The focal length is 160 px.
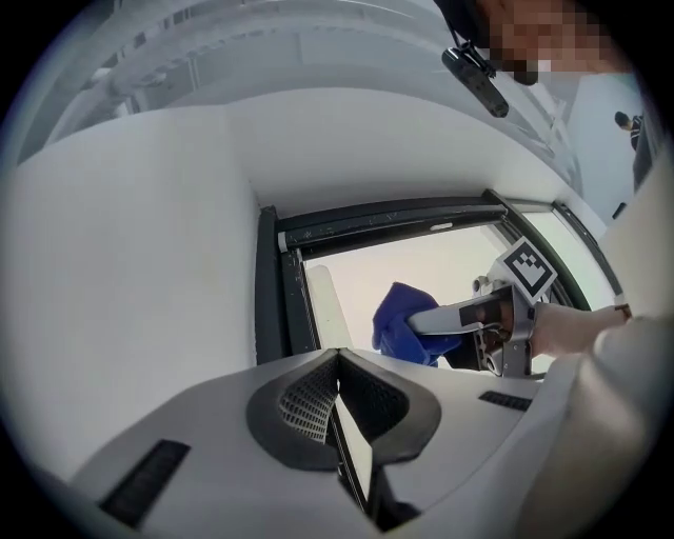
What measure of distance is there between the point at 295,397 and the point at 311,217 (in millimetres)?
412

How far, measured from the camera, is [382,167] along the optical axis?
36.7 centimetres

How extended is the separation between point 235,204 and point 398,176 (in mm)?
412

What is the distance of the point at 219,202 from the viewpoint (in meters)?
0.172

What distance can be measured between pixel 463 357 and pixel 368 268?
11.68 inches

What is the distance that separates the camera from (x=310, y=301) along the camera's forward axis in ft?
0.967

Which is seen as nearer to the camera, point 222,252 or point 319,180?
point 222,252

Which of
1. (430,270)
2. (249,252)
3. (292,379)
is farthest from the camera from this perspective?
(430,270)

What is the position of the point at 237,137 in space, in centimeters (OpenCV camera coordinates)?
(-19.4, -25.7, 22.3)

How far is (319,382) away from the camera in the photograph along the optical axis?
80mm

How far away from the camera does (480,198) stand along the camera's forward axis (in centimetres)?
52.8

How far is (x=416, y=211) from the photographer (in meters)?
0.381

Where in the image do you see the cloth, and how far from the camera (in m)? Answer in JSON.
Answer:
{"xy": [402, 320], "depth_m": 0.175}

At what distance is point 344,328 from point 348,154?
0.392 metres

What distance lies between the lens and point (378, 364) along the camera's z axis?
0.080 meters

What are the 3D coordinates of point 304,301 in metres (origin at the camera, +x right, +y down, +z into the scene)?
(-0.057, 0.054, 0.266)

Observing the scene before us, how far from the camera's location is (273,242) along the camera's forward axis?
30.1 centimetres

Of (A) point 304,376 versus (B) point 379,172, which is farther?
(B) point 379,172
